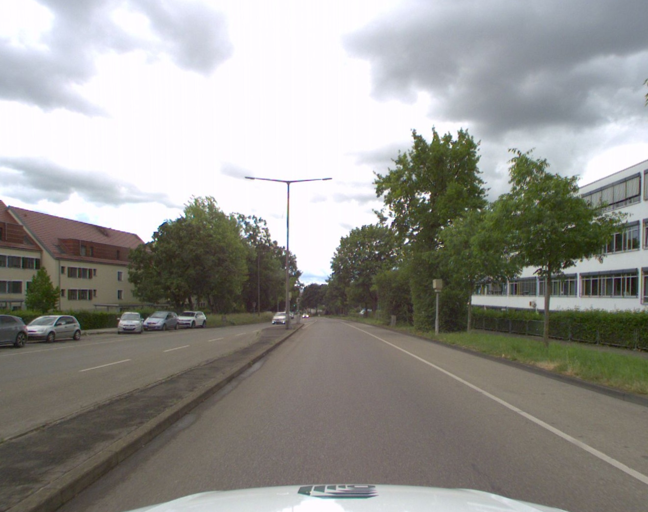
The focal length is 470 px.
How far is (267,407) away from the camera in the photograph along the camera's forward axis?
7306mm

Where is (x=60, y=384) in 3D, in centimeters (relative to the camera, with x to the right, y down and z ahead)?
(-581, 280, 1031)

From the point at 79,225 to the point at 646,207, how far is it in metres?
69.5

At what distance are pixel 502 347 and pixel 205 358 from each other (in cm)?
967

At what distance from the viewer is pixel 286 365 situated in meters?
12.9

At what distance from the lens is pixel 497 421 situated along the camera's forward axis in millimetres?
6161

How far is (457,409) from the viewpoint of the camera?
6941 millimetres

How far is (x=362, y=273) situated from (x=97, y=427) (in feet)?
196

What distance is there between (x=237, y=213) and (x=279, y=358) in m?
67.7

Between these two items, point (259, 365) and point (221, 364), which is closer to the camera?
point (221, 364)

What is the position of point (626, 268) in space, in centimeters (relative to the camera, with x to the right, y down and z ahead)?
(2438, 109, 3807)

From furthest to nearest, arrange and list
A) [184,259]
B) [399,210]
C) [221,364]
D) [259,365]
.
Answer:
[184,259] > [399,210] > [259,365] > [221,364]

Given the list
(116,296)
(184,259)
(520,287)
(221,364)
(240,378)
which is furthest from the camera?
(116,296)

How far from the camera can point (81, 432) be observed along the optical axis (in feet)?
18.0

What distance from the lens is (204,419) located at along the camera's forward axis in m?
6.56

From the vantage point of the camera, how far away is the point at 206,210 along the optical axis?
62677 mm

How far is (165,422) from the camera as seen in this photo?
6036 millimetres

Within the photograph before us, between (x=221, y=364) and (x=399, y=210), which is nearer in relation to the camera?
(x=221, y=364)

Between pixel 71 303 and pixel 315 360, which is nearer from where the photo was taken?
pixel 315 360

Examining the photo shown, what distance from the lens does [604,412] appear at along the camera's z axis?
21.9ft

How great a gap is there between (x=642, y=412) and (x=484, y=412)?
226 centimetres

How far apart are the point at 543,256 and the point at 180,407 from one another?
12.4m

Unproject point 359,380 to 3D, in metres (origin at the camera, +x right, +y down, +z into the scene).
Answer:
(0.78, 2.67, 10.02)
